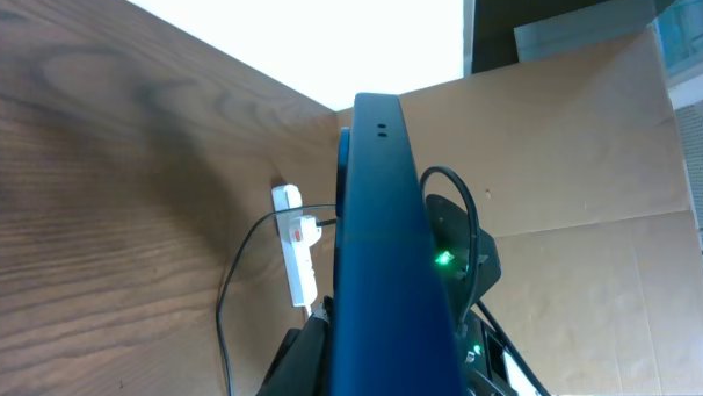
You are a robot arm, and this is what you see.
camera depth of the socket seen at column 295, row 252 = 24.8 inches
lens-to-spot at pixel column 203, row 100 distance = 19.7 inches
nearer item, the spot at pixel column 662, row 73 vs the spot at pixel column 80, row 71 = the spot at pixel column 80, row 71
